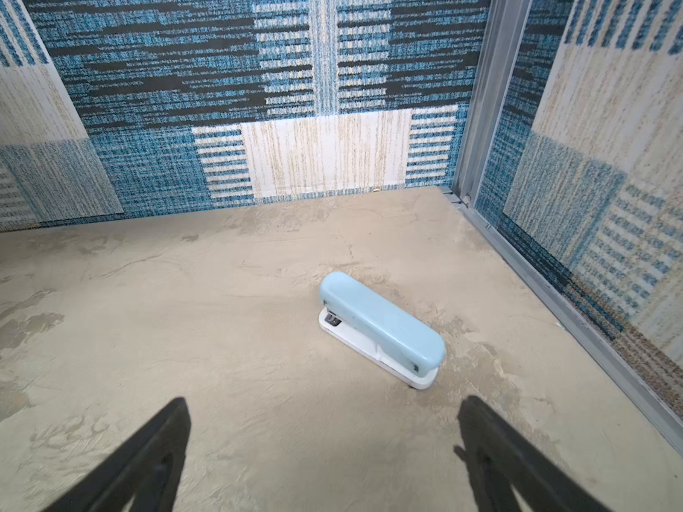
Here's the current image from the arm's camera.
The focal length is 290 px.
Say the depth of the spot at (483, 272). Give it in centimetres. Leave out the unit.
31.9
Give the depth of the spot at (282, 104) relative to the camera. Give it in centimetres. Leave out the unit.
40.6
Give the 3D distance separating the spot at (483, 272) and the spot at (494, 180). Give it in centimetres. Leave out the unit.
19.6
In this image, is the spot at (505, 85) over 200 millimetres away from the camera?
Yes.
